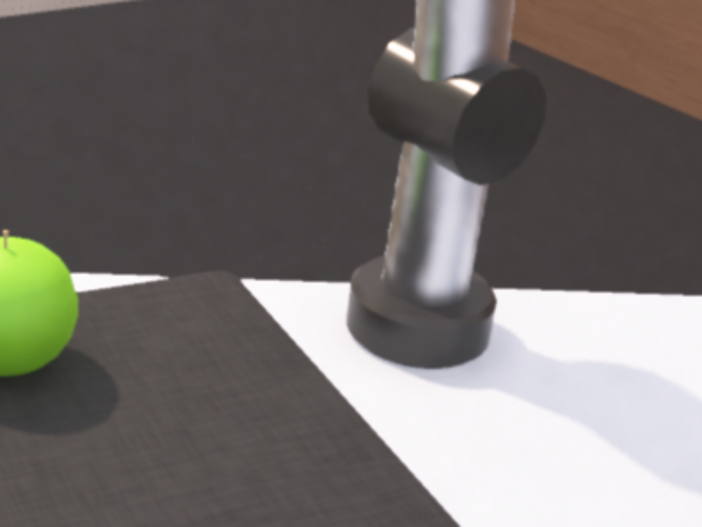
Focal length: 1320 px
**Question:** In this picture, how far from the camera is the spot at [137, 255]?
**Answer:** 104.3 in

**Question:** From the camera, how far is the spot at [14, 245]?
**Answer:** 28.3 in

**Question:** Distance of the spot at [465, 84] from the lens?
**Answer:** 28.5 in

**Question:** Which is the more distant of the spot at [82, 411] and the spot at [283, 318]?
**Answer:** the spot at [283, 318]

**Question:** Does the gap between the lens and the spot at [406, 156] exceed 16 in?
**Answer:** yep

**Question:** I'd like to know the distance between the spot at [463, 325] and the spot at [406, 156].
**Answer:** 4.2 in

